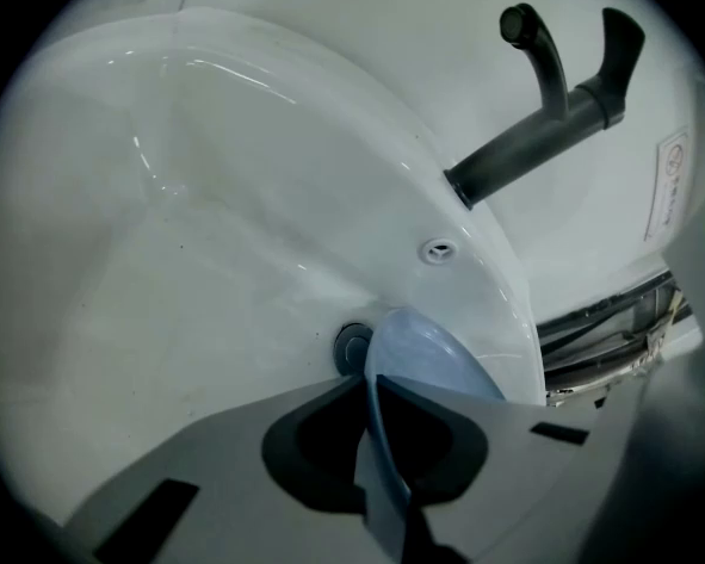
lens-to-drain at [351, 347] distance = 16.1 centimetres
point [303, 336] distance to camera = 13.9 centimetres
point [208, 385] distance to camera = 9.0 centimetres
